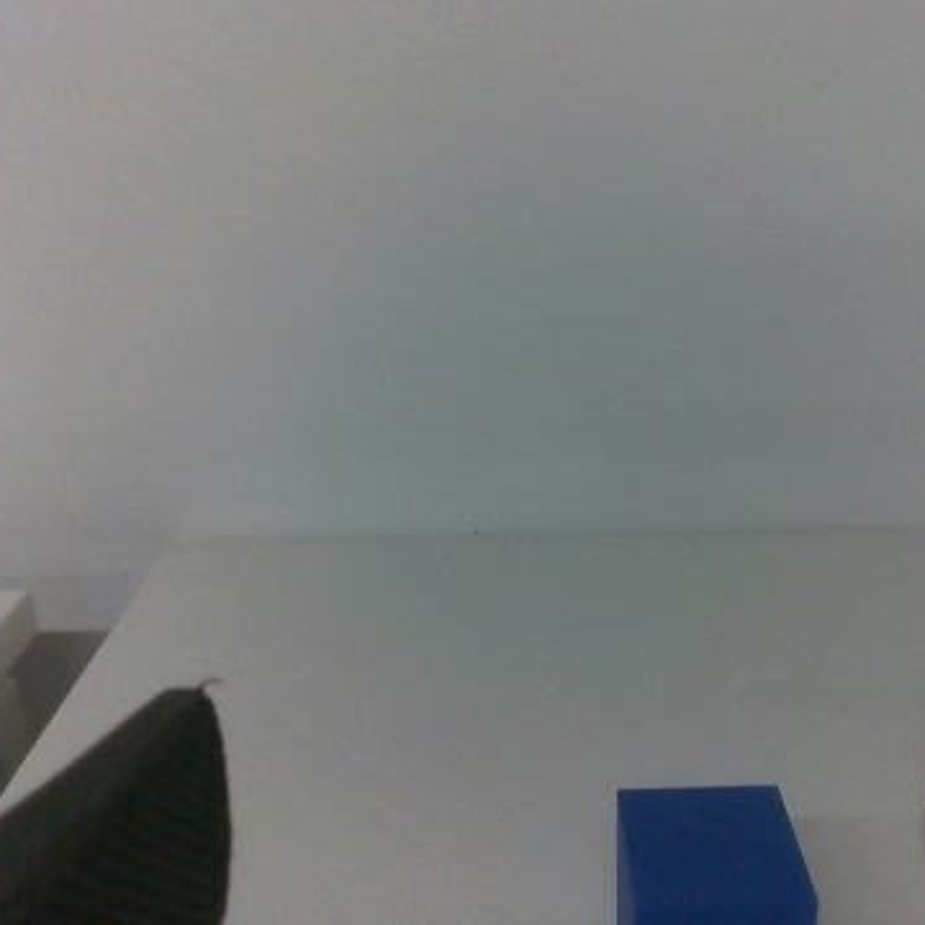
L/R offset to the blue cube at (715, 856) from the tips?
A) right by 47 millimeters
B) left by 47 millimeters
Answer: A
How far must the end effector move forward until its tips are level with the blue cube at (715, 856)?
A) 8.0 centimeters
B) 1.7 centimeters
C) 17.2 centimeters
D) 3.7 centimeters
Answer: C
